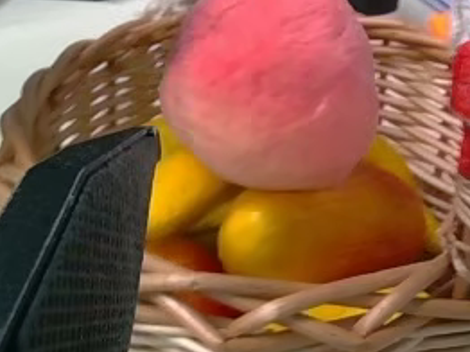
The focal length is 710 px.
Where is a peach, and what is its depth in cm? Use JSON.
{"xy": [269, 81], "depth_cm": 20.4}
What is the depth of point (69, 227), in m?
0.07
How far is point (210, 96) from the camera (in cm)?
20.5
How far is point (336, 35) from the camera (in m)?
0.21
